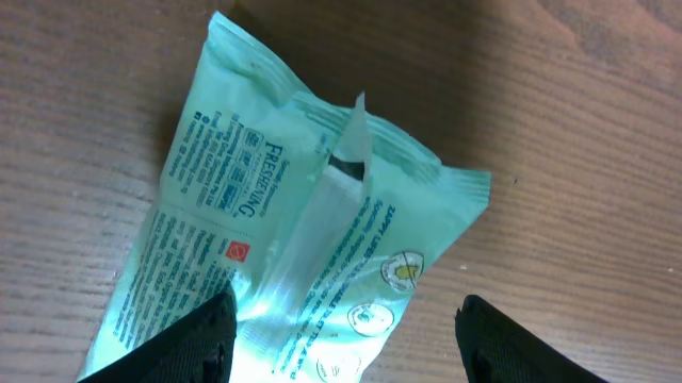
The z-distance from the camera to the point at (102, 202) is 95 millimeters.
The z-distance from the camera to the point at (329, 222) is 85 millimeters.
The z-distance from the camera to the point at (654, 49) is 123 millimeters.
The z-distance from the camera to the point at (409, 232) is 87 millimeters.
